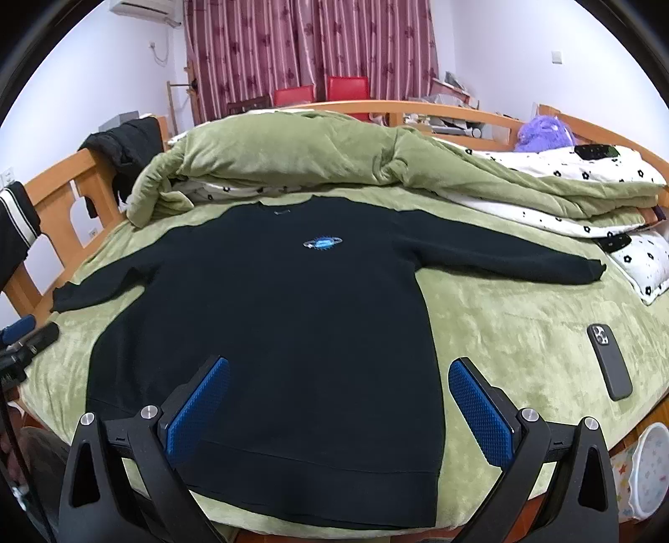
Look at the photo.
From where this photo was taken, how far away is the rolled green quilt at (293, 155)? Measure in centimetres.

approx. 64.1 centimetres

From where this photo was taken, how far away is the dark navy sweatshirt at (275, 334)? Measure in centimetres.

approx. 33.0 centimetres

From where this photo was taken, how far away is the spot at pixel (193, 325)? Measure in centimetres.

approx. 34.8 centimetres

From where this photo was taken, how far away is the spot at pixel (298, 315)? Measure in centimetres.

approx. 35.4 centimetres

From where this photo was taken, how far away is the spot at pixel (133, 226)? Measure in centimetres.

approx. 73.5 centimetres

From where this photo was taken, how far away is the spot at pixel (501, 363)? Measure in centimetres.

approx. 26.8 centimetres

